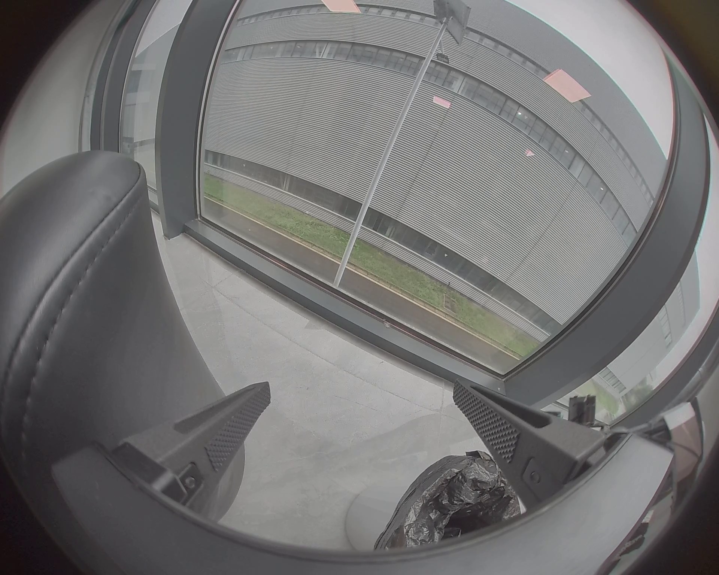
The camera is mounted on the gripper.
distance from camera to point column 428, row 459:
37.3 centimetres
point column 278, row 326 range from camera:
52.2 centimetres
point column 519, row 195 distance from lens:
33.4 centimetres
